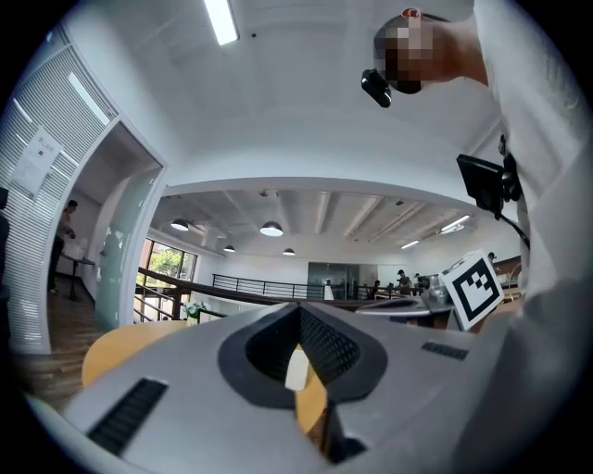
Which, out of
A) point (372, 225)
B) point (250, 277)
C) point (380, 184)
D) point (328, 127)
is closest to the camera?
point (380, 184)

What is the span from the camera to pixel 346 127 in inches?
58.78

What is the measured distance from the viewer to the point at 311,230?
243.38 inches

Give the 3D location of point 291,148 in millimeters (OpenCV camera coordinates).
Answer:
(-54, -987, 1420)

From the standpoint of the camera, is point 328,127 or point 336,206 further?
point 336,206

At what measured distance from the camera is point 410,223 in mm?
4271

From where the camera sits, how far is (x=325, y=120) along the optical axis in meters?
1.55

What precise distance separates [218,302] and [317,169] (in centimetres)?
699.7

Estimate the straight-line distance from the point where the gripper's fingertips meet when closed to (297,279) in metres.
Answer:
6.05

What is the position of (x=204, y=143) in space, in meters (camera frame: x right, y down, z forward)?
(-1.369, -1.380, 1.640)

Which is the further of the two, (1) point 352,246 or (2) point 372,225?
(1) point 352,246

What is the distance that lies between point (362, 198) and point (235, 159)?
3.60 meters

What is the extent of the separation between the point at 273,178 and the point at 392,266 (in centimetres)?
688.2

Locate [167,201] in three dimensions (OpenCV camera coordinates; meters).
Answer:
(-3.771, -1.023, 3.172)

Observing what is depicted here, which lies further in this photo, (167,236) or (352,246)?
(352,246)

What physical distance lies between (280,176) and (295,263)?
5.09 metres

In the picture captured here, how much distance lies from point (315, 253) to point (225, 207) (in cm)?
401.3

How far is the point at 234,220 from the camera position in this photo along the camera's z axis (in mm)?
5130

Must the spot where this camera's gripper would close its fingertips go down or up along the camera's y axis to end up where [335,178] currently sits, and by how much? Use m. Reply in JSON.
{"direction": "up", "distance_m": 0.597}

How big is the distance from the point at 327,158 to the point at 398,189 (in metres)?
0.81

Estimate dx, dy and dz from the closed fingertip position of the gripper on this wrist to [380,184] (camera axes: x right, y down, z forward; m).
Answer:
(0.814, -0.559, 1.095)

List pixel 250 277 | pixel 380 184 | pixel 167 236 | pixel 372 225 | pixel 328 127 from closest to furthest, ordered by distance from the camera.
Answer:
pixel 380 184 → pixel 328 127 → pixel 167 236 → pixel 372 225 → pixel 250 277

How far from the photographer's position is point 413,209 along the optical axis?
352.1 cm

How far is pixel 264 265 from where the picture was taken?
604.5cm

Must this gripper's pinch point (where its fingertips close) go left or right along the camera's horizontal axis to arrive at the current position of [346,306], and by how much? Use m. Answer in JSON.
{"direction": "right", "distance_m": 0.362}

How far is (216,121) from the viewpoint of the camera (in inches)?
68.65

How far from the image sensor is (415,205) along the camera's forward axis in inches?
133.41
